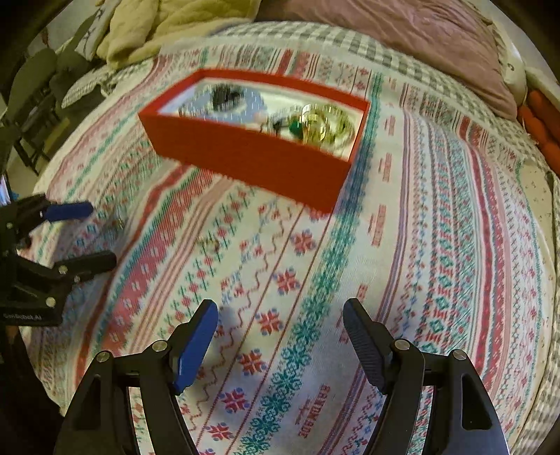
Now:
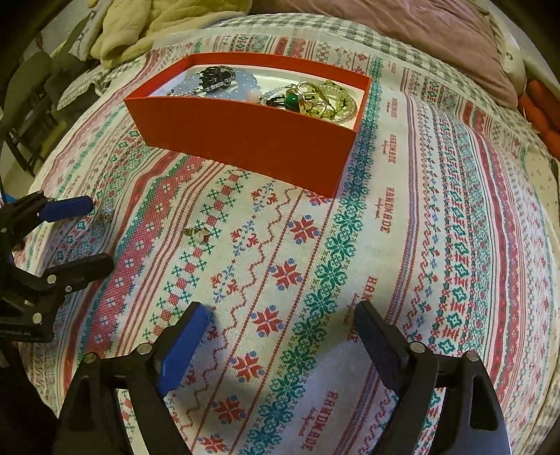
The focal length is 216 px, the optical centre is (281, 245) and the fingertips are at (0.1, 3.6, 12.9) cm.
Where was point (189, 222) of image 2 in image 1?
[201, 233]
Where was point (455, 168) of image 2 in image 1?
[446, 184]
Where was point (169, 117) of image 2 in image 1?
[181, 135]
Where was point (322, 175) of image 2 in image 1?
[320, 196]
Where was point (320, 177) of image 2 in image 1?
[319, 197]
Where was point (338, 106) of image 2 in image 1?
[338, 130]
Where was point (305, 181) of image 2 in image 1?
[305, 200]
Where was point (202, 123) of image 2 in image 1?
[213, 143]
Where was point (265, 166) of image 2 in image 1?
[270, 183]
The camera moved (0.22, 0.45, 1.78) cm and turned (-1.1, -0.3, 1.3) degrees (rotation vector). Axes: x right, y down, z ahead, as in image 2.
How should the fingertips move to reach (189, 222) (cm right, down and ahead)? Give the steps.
Match in image 1: (201, 233)
Lens distortion: too large to triangulate
Estimated depth ≈ 12.9 cm
Right of the camera ≈ -5.9 cm
Down from the camera ≈ -1.5 cm
From the fingertips = (right, down, depth) − fingertips = (-5.9, -1.5, 12.9) − (0.1, 3.6, 12.9) = (-6.0, -5.1, 0.0) cm
Is that point where the fingertips would close? no
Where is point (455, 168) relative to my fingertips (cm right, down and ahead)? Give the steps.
Match in image 1: (446, 184)
Lens distortion: too large to triangulate
Estimated depth ≈ 14.9 cm
Right of the camera ≈ 17.0 cm
Down from the camera ≈ -7.6 cm
From the fingertips = (right, down, depth) − fingertips = (17.0, -7.6, 14.9) − (0.1, 3.6, 12.9) = (16.9, -11.2, 2.0) cm
Is that point where the fingertips would close? no
